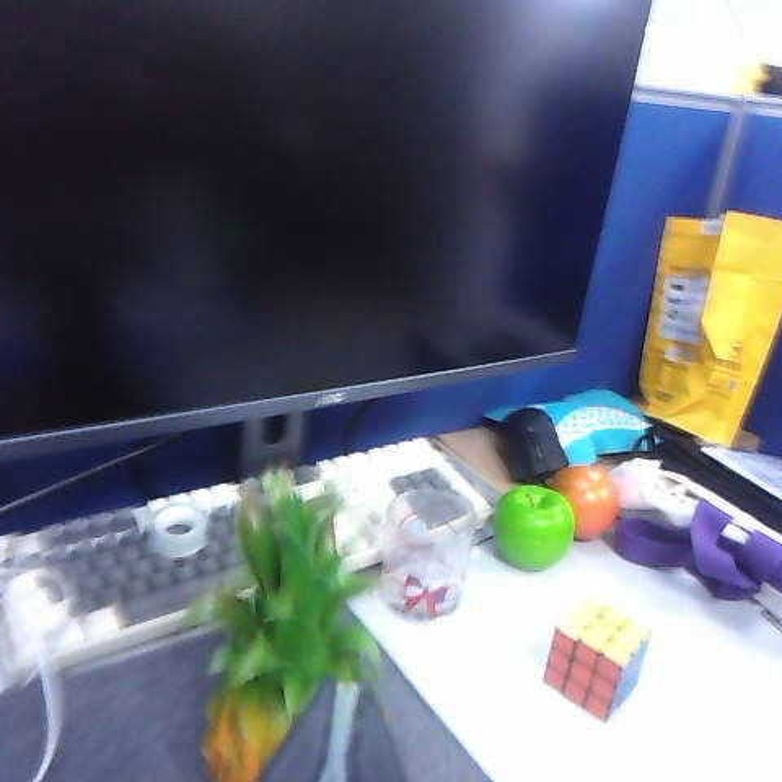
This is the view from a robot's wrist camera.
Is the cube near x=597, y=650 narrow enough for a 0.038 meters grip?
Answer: nope
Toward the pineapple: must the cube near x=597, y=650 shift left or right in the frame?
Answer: left
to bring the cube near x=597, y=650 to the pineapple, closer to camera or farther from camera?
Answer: closer
